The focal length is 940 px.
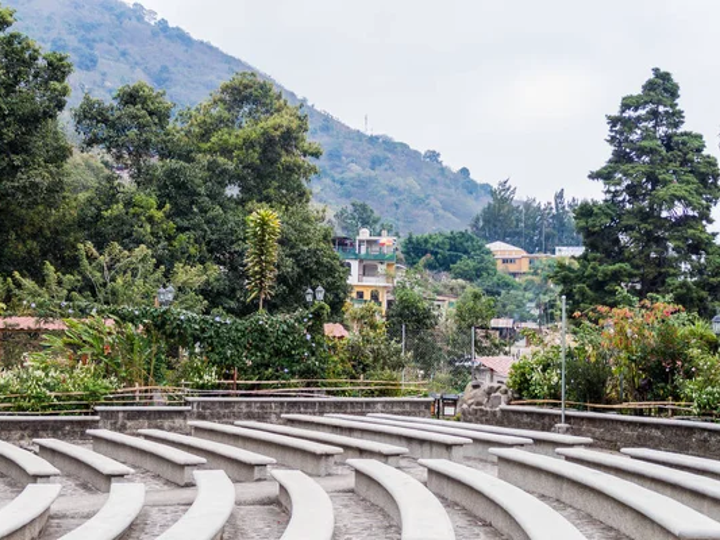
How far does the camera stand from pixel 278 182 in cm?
4863

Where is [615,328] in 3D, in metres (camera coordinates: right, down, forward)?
(4.63, 1.06, 17.03)

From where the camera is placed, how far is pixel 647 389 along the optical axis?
16399mm

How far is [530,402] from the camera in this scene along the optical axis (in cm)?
1792

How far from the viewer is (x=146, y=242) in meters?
37.9

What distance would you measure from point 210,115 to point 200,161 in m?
7.62

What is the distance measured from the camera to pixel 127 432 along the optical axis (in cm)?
1589

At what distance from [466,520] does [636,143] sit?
38.2 meters

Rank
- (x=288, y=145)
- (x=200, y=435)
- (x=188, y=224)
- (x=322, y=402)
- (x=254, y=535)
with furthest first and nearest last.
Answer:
(x=288, y=145) → (x=188, y=224) → (x=322, y=402) → (x=200, y=435) → (x=254, y=535)

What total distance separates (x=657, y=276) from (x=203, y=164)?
21246mm

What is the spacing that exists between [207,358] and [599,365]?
7938mm

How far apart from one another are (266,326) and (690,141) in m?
30.3

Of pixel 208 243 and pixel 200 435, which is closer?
pixel 200 435

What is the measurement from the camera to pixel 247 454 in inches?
458

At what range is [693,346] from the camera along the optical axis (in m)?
16.1

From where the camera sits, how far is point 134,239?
1501 inches

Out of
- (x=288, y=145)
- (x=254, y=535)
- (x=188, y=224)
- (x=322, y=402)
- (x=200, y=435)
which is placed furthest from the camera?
(x=288, y=145)

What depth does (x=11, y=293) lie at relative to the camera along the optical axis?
33705mm

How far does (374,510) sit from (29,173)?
2747 centimetres

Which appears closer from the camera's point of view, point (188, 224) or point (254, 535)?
point (254, 535)

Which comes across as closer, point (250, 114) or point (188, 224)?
point (188, 224)

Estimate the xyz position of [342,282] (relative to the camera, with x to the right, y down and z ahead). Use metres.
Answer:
(-0.79, 0.58, 41.96)

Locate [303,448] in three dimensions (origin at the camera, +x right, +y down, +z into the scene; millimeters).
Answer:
(-716, 2258, 11804)
